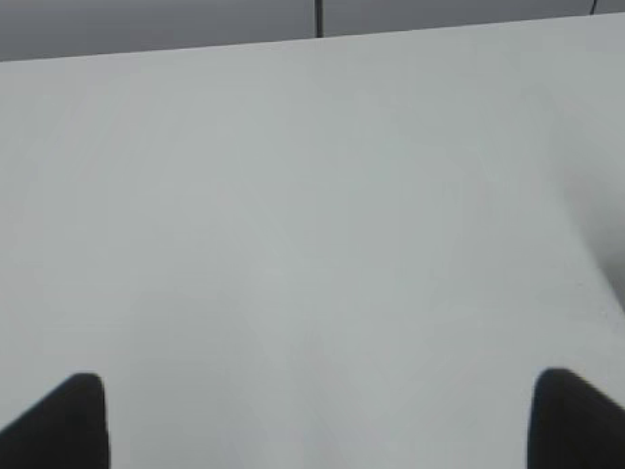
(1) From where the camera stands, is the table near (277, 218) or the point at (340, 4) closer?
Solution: the table near (277, 218)
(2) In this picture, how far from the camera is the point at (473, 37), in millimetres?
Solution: 651 millimetres
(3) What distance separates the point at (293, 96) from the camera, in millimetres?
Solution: 589 millimetres
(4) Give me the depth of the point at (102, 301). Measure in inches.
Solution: 17.0 inches
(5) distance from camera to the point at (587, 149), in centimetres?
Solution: 52.3 centimetres
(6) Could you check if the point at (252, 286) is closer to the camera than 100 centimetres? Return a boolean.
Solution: true
